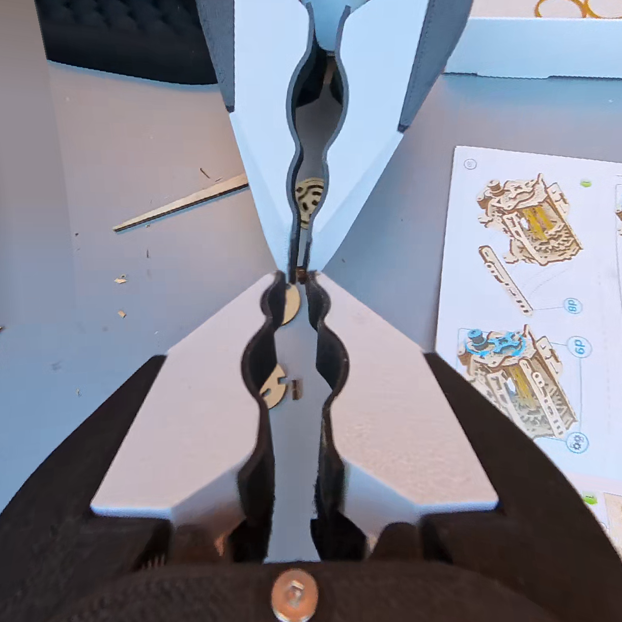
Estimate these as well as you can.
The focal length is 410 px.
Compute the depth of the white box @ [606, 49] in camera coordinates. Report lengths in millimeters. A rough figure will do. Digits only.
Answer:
211
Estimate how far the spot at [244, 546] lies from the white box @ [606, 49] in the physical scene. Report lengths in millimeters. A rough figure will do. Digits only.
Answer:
294
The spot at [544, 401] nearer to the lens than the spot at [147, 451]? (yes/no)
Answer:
no
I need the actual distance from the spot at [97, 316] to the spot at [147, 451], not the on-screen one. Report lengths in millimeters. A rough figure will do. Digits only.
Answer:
156
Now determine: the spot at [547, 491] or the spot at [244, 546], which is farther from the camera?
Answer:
spot at [244, 546]
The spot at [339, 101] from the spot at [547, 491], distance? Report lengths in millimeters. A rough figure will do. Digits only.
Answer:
226
